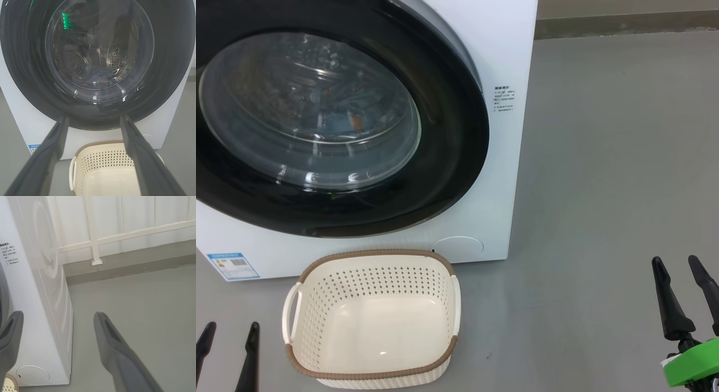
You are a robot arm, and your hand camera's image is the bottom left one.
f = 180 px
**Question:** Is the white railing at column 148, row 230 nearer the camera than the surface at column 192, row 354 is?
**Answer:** no

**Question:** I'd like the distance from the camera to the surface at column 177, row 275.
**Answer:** ~1.214 m

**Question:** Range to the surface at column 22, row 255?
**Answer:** ~0.357 m

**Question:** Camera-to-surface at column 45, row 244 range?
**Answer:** ~0.530 m

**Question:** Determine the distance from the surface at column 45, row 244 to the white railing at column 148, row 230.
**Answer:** ~0.985 m

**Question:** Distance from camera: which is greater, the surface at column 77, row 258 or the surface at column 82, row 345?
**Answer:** the surface at column 77, row 258

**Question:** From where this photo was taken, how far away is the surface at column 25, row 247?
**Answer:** ~0.359 m

